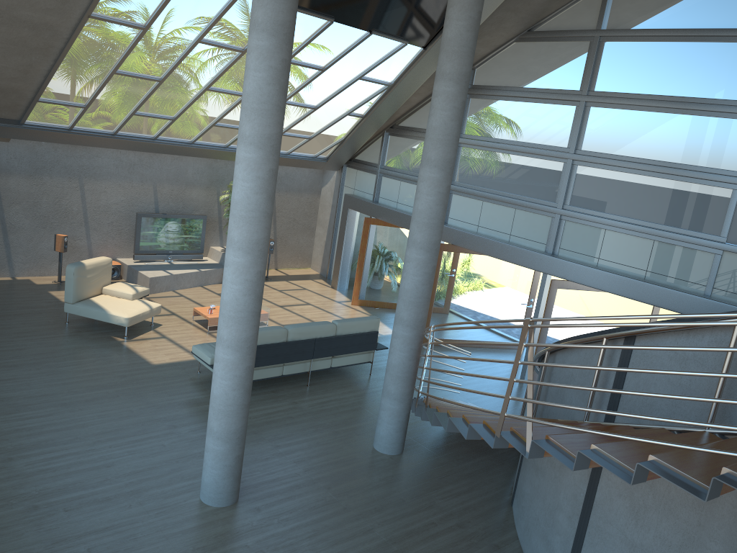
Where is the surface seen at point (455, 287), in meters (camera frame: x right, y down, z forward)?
(1.65, 0.21, 12.04)

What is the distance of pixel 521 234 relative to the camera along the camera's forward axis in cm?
1090

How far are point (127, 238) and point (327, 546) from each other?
9.68 metres

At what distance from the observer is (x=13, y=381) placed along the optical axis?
26.6 feet

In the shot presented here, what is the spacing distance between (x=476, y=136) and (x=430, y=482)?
6.68 meters

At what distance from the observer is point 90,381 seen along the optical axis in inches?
333

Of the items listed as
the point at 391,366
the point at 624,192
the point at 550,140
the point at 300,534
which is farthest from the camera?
the point at 550,140

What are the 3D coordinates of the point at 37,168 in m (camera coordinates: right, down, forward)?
(-6.28, -2.04, 12.12)

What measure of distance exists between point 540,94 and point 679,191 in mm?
2802

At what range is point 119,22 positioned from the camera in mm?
8393

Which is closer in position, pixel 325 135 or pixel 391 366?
pixel 391 366

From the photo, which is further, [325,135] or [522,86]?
[325,135]

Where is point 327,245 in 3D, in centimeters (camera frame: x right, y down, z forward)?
(-104, -80, 1629)

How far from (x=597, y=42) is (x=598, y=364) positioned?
6.52 m

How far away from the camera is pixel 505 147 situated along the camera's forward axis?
11045 mm

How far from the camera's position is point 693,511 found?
4.22 metres

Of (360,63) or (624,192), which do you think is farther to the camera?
(360,63)

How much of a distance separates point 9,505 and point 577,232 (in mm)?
8331

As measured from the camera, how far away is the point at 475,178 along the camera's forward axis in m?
11.7

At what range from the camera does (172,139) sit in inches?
488

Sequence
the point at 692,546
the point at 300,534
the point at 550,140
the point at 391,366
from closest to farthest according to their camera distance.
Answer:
1. the point at 692,546
2. the point at 300,534
3. the point at 391,366
4. the point at 550,140

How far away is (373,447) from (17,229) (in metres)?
8.56

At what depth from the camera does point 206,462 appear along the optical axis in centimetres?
616
